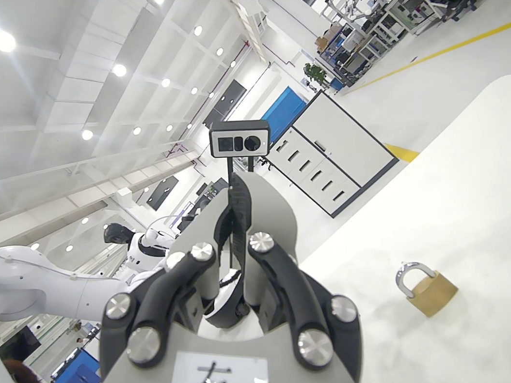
What's the depth to the white table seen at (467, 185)? Answer: 30.1 centimeters.
What's the depth to the padlock? Answer: 22.9 centimeters.
Tell me the width of the padlock in the real world. Answer: 4.3 centimeters.
How long is it, the padlock? Answer: 6.1 centimeters.
